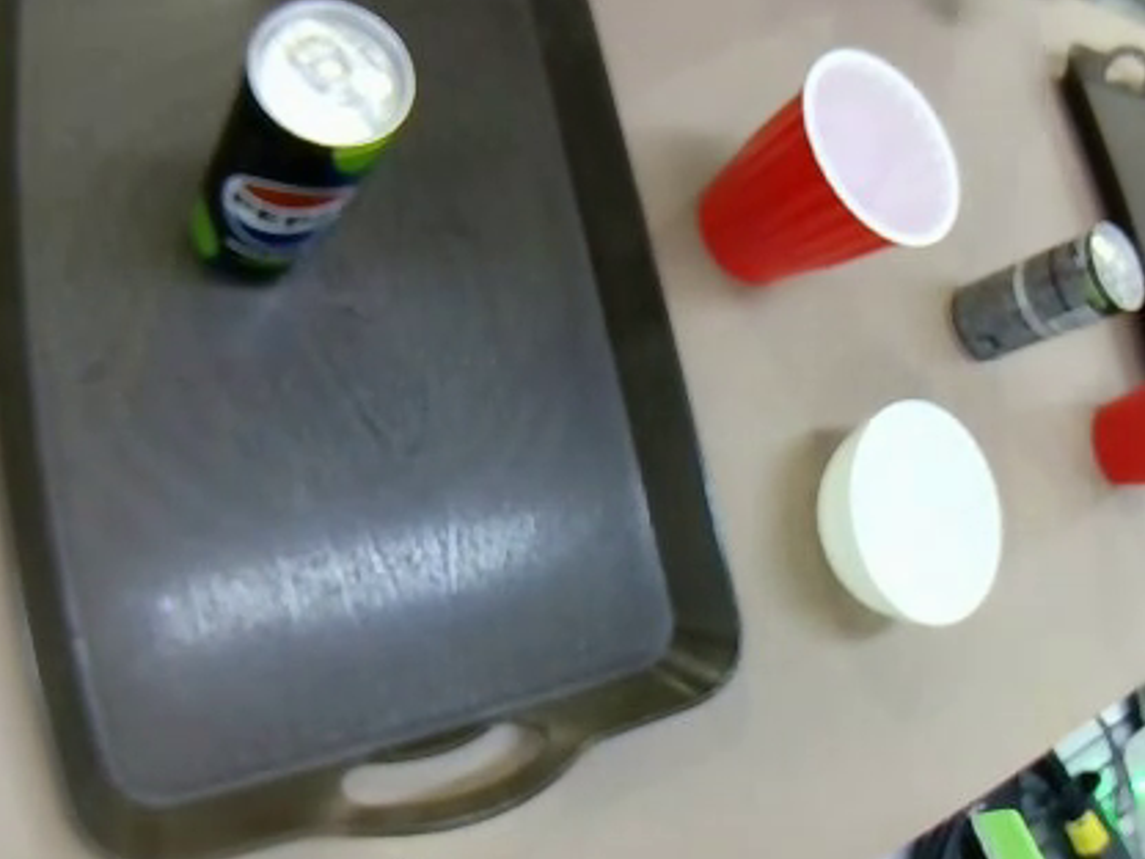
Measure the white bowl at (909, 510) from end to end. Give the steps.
True span ≈ 11.8 cm
Endpoints: (909, 400), (909, 620)
Span in pixels = 620 - 400 = 220 px
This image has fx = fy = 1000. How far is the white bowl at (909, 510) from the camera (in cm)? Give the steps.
Distance from the camera = focal length × true span / span in pixels = 1000 × 11.8 / 220 = 53.6 cm
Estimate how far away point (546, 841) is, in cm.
41.4
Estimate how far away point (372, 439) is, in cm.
39.0
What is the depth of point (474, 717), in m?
0.394
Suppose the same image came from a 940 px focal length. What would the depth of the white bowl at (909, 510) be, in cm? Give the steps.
Distance from the camera = focal length × true span / span in pixels = 940 × 11.8 / 220 = 50.4 cm
